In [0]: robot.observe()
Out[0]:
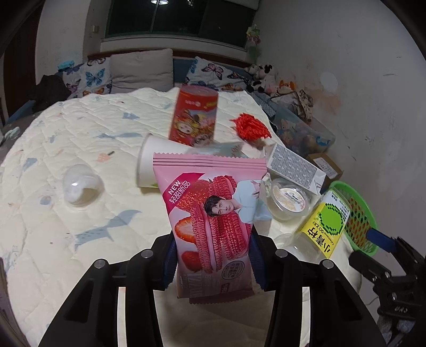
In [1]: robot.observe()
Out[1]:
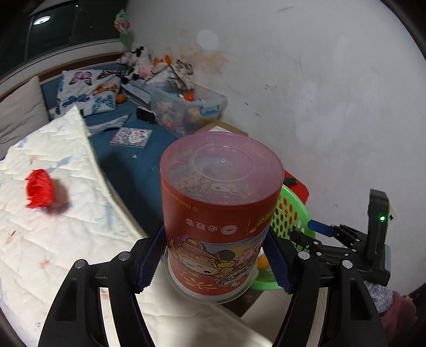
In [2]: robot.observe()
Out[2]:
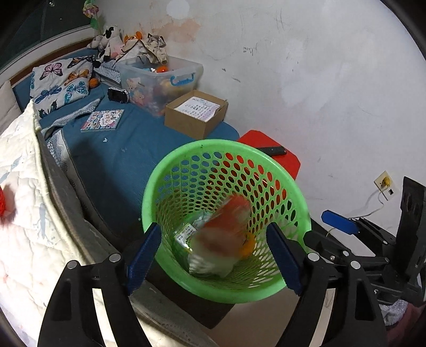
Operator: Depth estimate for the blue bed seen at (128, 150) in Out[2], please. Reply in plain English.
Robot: It's about 58.7 cm away.
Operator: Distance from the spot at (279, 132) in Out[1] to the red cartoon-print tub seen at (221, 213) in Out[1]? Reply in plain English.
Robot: Around 83.7 cm.
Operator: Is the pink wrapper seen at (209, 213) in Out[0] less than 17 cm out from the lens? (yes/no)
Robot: yes
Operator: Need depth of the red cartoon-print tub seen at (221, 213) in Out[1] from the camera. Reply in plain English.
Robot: 5.8 cm or so.
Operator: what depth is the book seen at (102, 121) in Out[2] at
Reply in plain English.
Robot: About 64.9 cm from the camera.
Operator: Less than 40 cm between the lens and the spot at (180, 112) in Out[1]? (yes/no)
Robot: no
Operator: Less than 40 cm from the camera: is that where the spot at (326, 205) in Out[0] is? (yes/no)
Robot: yes
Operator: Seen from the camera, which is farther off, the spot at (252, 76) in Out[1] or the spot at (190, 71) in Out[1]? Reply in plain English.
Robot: The spot at (190, 71) in Out[1] lies farther out.
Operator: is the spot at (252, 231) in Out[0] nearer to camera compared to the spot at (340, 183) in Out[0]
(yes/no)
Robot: yes
